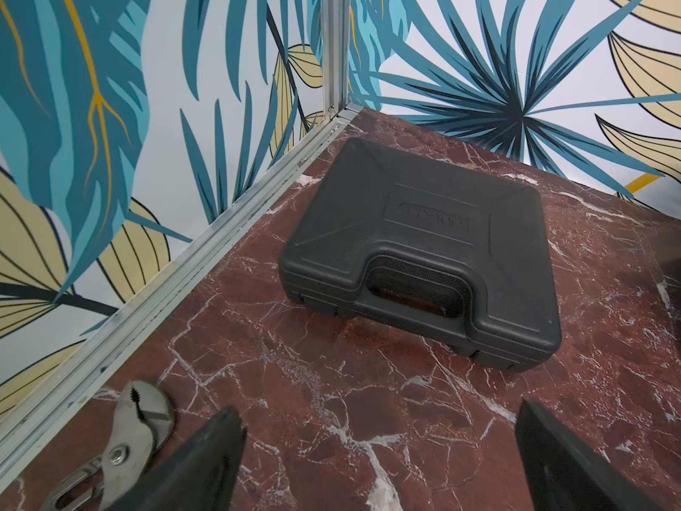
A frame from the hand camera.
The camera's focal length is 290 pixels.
The Euclidean distance from the gripper fingertips to the flat black hard case @ (419,247) is 164 mm.
